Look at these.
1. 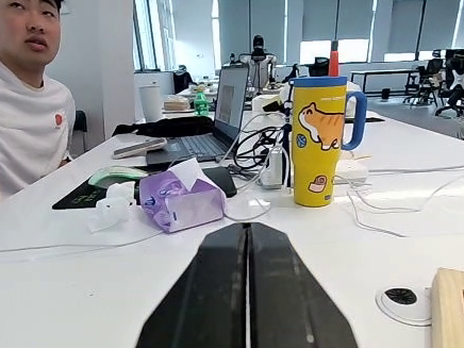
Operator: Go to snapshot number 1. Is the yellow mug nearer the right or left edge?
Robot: right
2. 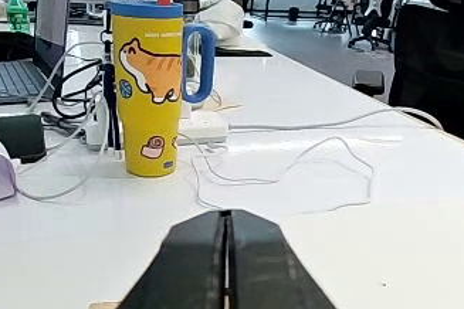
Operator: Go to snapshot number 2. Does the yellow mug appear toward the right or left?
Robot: left
